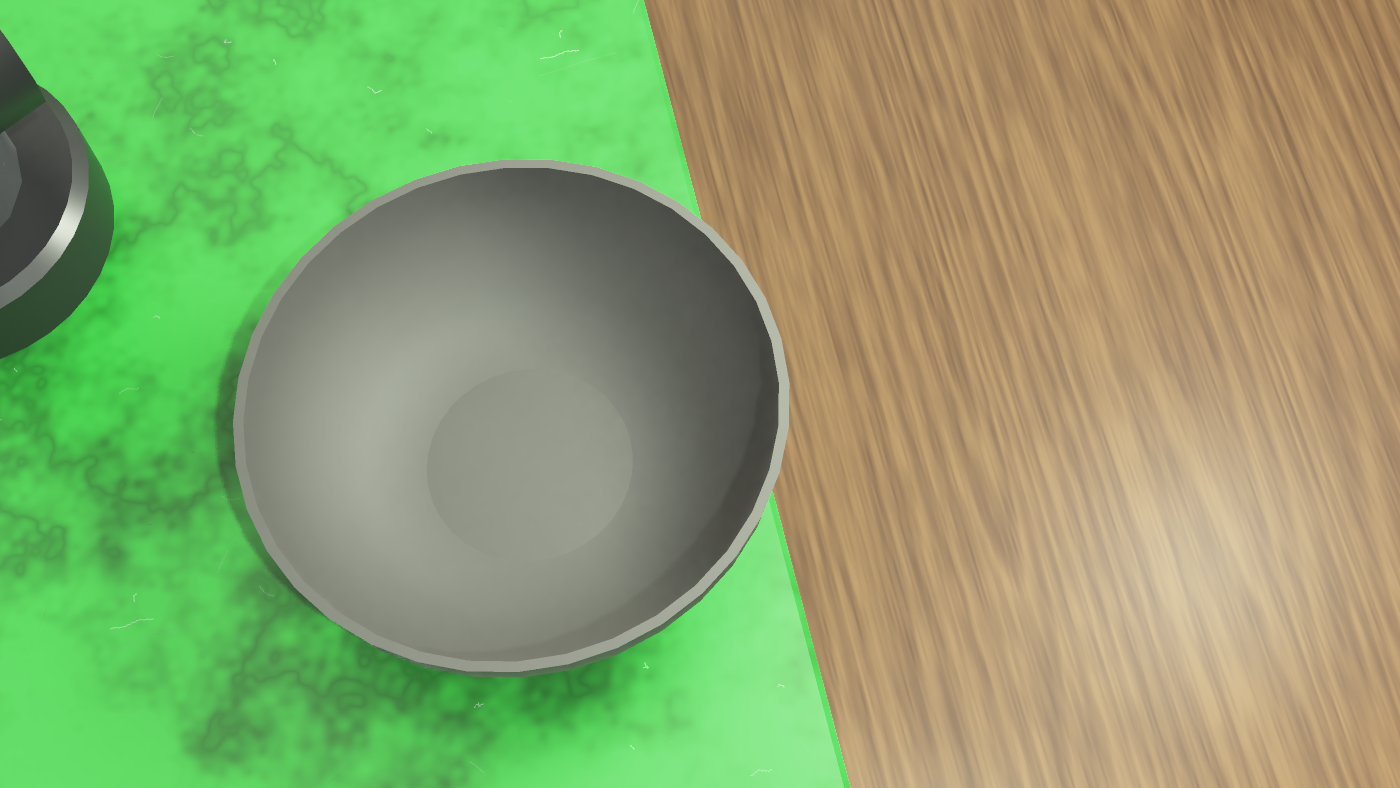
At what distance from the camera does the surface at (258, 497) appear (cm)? 59.3 cm
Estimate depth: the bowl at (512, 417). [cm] 64.8 cm
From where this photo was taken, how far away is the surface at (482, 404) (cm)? 65.1 cm
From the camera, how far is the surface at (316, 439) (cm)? 63.1 cm
